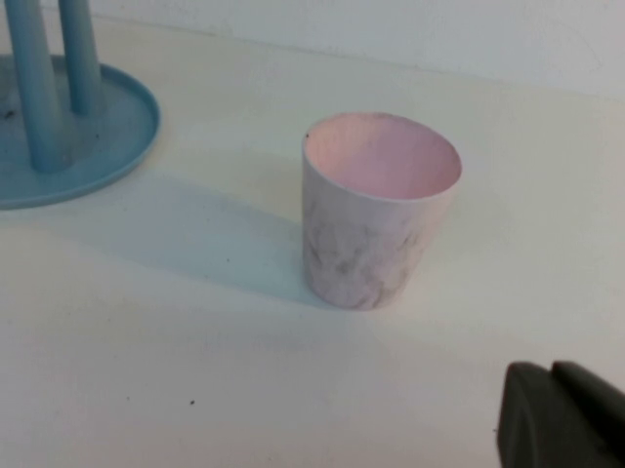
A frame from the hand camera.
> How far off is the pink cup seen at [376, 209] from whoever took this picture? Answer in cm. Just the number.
25.3
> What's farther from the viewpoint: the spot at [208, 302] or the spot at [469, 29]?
spot at [469, 29]
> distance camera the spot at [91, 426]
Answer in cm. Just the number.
24.5
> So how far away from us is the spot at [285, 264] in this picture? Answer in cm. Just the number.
33.3
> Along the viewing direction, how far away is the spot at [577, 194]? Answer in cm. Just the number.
42.8
